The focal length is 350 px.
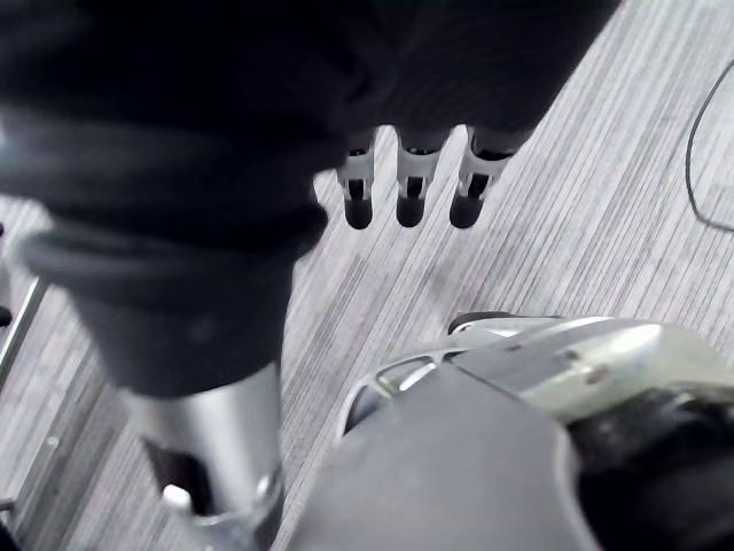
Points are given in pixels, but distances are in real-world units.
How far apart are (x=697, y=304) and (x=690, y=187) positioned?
17.4cm

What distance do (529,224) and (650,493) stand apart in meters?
0.56

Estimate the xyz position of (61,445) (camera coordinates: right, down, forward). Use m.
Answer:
(-0.622, 0.329, 0.718)

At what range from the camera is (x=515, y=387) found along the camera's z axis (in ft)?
0.35

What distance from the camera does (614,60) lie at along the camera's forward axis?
1.871ft

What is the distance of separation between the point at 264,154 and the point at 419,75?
0.112ft

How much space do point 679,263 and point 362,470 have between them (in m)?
0.62

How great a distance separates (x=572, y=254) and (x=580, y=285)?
0.05m

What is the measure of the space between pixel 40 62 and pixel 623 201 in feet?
2.21

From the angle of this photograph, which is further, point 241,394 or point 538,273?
point 538,273

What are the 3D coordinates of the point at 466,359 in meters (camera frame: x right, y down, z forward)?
(0.043, 0.028, 0.137)

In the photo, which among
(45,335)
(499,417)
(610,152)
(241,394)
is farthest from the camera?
(45,335)

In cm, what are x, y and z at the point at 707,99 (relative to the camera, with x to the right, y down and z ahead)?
(53.4, -29.0, 51.5)

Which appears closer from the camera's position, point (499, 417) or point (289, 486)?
point (499, 417)

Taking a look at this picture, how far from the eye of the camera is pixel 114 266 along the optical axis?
0.05 m

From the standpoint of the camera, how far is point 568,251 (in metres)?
0.55

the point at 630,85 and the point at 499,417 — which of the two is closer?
the point at 499,417

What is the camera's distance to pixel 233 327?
0.200 feet

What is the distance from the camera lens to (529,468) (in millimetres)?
76

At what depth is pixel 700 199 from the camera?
50.0 centimetres

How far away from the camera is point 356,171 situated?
141 mm

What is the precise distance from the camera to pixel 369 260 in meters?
0.64

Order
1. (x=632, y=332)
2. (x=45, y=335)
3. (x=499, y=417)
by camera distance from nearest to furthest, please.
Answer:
(x=499, y=417) → (x=632, y=332) → (x=45, y=335)
